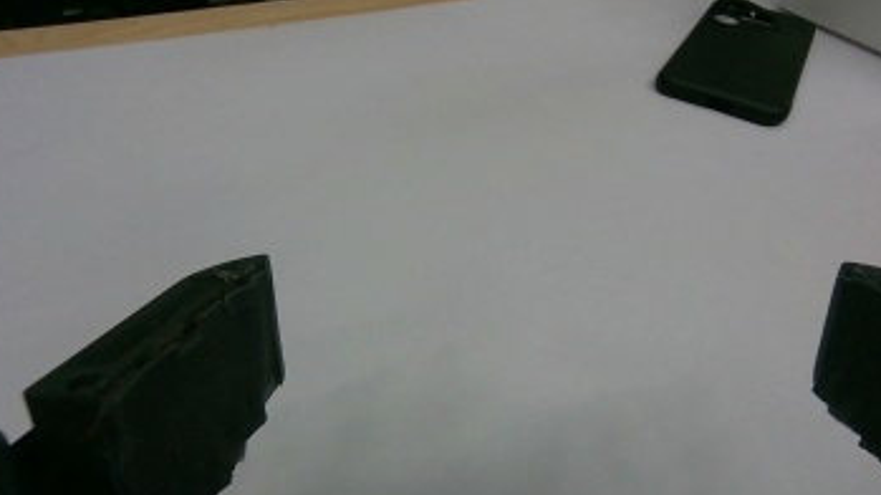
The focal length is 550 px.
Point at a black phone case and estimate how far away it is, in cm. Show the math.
Position in the image: (733, 69)
Opposite edges: (684, 41), (797, 76)
Size in pixels = √((797 - 684)² + (76 - 41)²) = 118 px
Real size ≈ 7.2 cm
Depth = focal length × real size / size in pixels = 550 × 7.2 / 118 = 33.6 cm
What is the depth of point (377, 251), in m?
0.213
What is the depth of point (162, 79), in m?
0.294
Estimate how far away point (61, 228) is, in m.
0.209
